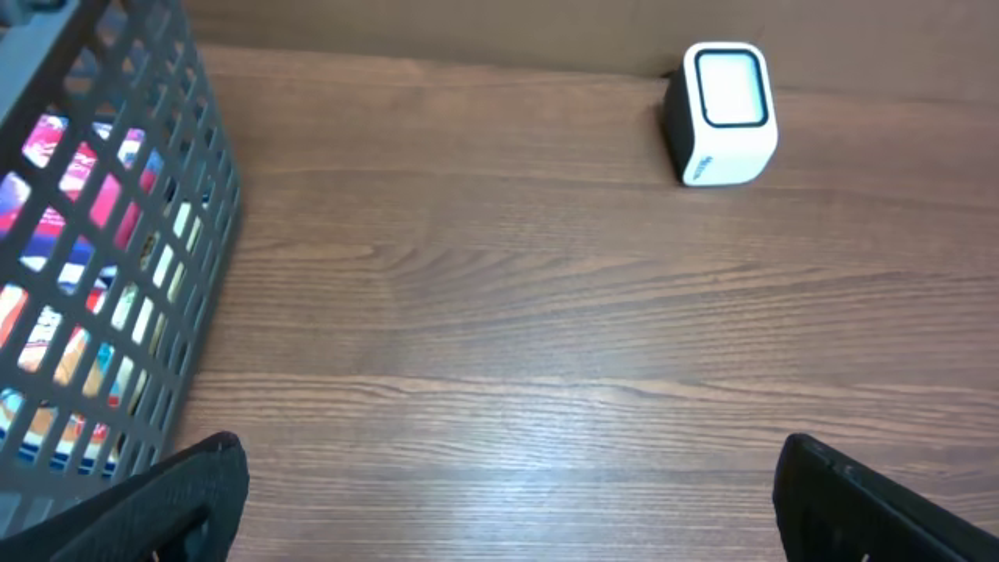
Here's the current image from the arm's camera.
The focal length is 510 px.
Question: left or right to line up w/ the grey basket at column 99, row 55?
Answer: Left.

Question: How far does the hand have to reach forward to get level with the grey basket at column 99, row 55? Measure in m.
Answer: 0.181 m.

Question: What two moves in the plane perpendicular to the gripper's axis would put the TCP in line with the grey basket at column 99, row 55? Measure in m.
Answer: Left: 0.184 m / up: 0.064 m.

